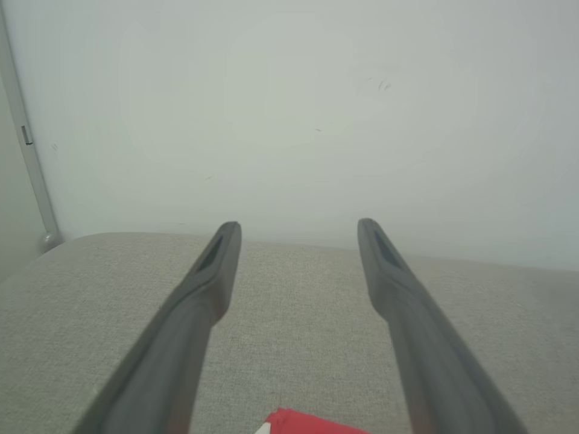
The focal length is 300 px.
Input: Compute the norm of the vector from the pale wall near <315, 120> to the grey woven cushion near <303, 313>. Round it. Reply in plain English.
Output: approx 0.36 m
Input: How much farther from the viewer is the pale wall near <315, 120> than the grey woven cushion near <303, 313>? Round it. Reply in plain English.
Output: Roughly 0.22 m.
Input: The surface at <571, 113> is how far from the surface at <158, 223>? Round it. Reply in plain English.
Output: That's roughly 0.86 m.
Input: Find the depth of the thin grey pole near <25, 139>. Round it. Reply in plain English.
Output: 0.59 m.
